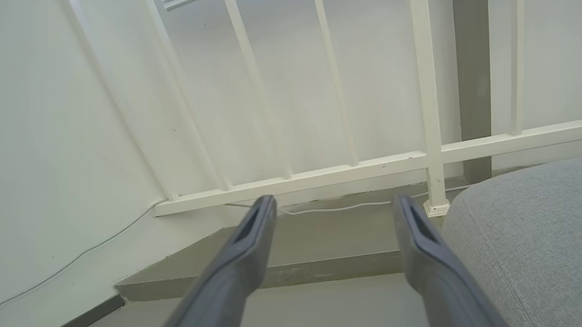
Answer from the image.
* **camera range to the spot at pixel (431, 1) (inches):** 31.3
* **range to the spot at pixel (554, 4) (inches):** 24.3
* **distance between the spot at pixel (431, 1) and the spot at pixel (16, 296) (inches):** 55.1
